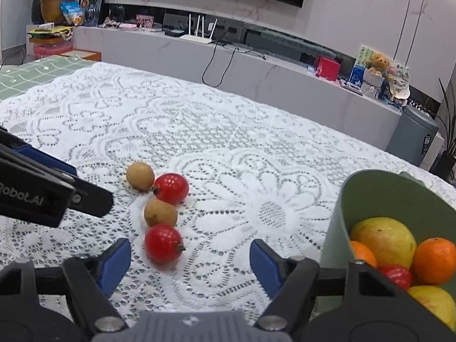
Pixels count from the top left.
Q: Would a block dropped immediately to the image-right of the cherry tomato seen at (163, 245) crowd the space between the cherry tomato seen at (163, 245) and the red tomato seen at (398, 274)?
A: yes
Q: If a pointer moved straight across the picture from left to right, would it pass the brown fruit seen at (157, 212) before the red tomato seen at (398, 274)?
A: yes
